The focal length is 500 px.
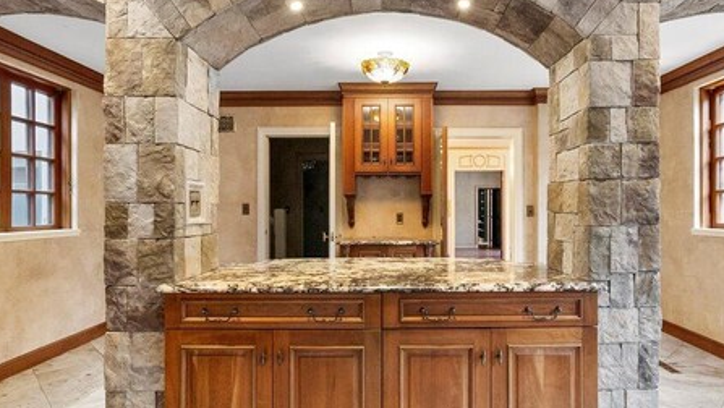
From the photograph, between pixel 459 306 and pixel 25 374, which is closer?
pixel 459 306

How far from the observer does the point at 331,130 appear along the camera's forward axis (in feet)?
15.2

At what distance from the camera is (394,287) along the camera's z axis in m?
2.05

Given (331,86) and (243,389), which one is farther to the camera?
(331,86)

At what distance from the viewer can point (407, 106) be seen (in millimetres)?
4891

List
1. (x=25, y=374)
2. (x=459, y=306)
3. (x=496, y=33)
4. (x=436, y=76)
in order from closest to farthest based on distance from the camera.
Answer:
(x=459, y=306) → (x=496, y=33) → (x=25, y=374) → (x=436, y=76)

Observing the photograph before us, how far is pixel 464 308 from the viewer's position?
206 cm

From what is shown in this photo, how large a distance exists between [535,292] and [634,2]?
1.29m

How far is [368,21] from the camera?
3.22 meters

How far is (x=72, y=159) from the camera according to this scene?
416 centimetres

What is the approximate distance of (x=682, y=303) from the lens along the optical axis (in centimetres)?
423

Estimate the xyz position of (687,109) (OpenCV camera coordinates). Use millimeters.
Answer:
(2706, -787, 4088)

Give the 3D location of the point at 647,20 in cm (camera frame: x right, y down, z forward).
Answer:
(120, -78, 207)

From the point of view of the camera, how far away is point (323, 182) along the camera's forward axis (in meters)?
7.45

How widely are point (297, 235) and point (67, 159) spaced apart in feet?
11.7

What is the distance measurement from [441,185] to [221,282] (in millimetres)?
3301

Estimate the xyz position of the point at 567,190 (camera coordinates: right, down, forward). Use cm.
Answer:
(96, -6, 231)

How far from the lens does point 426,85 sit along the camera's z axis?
4.77m

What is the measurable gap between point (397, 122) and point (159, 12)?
303 centimetres

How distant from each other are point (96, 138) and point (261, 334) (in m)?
3.17

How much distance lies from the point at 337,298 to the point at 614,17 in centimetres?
165

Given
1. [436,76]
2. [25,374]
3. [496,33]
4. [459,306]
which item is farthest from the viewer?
[436,76]

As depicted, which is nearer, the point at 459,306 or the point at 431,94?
the point at 459,306
